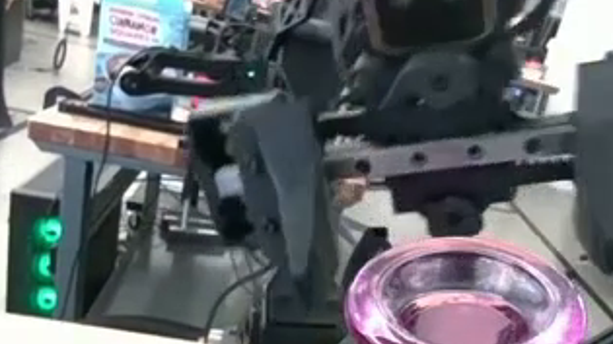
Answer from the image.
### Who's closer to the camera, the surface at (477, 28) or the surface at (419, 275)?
the surface at (419, 275)

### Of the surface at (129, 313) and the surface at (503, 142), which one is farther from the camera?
the surface at (129, 313)

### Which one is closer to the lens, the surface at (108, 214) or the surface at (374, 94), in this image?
the surface at (374, 94)

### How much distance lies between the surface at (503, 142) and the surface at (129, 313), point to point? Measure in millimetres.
1868 millimeters

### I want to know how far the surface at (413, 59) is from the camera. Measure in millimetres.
234 millimeters

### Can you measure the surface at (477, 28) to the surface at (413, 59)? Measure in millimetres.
25 millimeters

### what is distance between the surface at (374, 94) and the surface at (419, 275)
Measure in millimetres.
144 millimeters

